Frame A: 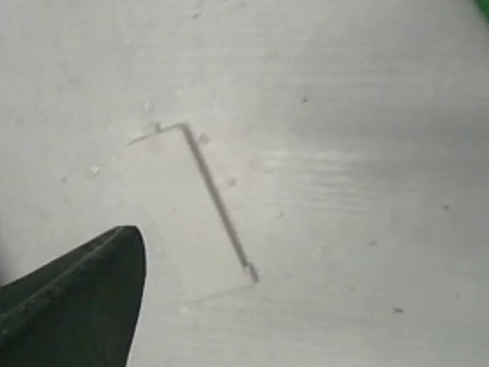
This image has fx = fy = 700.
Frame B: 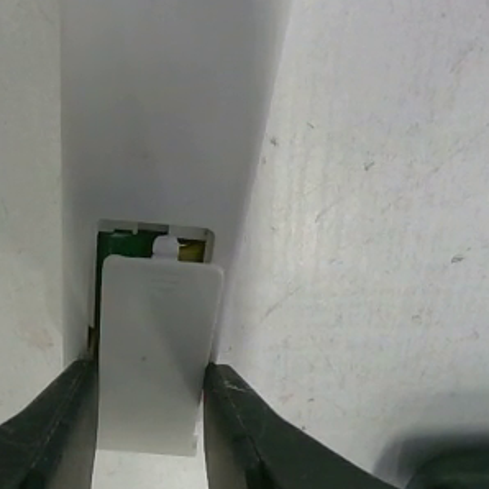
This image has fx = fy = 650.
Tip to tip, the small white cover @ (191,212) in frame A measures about 2.4in.
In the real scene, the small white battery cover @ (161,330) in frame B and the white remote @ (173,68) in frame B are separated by 2.2in, point to point.
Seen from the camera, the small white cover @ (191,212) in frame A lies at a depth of 9.5in.
